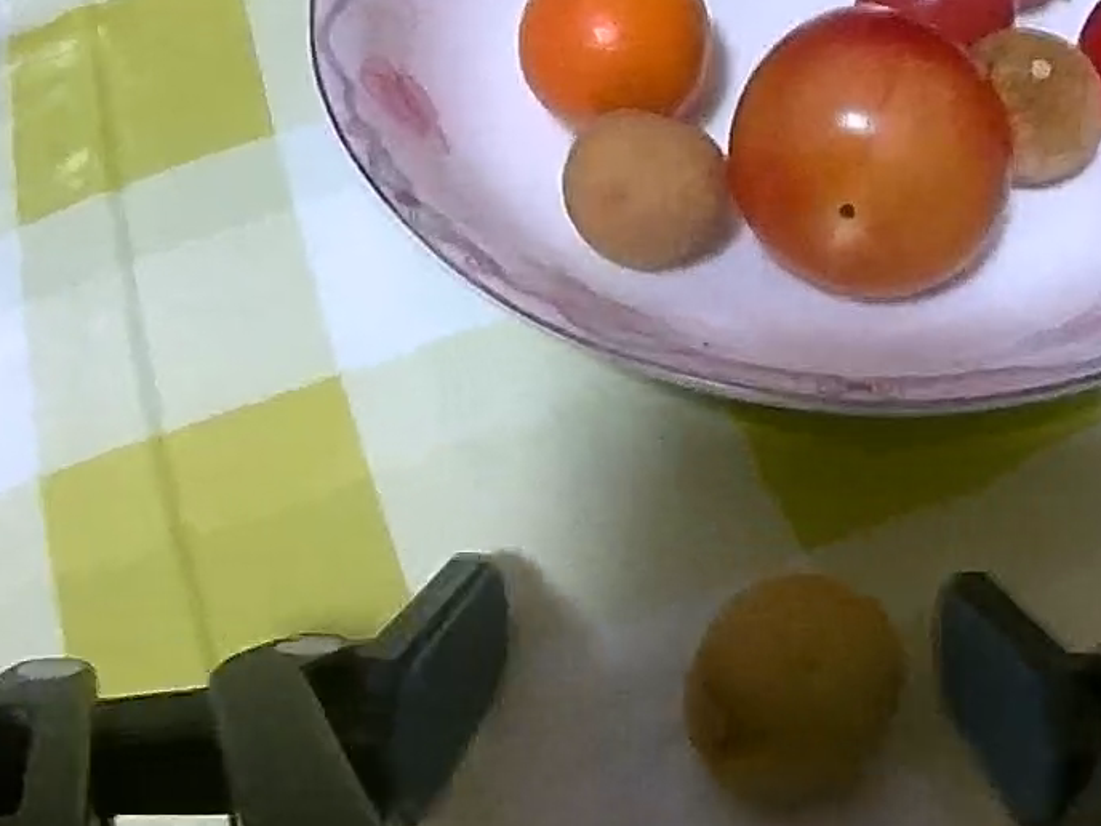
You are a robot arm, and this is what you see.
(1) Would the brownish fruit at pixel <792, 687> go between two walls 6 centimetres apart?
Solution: Yep.
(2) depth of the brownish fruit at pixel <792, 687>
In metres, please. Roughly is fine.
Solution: Approximately 0.14 metres.
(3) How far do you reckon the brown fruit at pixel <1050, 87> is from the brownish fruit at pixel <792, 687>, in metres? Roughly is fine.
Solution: Approximately 0.11 metres.
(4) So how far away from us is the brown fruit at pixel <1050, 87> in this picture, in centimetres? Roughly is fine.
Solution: Approximately 19 centimetres.
